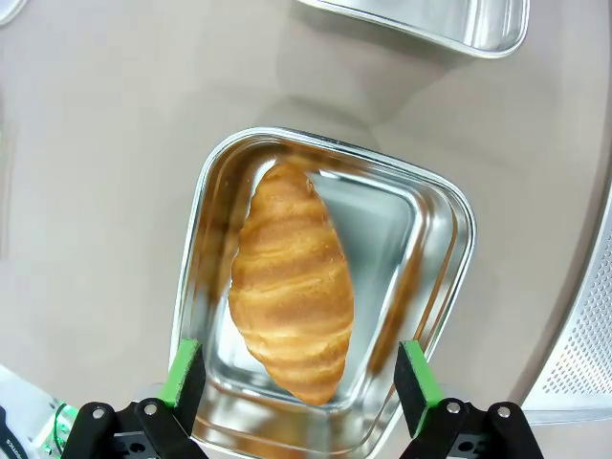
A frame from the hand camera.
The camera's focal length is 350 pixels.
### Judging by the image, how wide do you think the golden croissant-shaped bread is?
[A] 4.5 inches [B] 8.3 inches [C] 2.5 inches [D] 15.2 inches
[C]

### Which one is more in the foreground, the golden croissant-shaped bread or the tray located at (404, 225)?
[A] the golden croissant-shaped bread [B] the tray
[A]

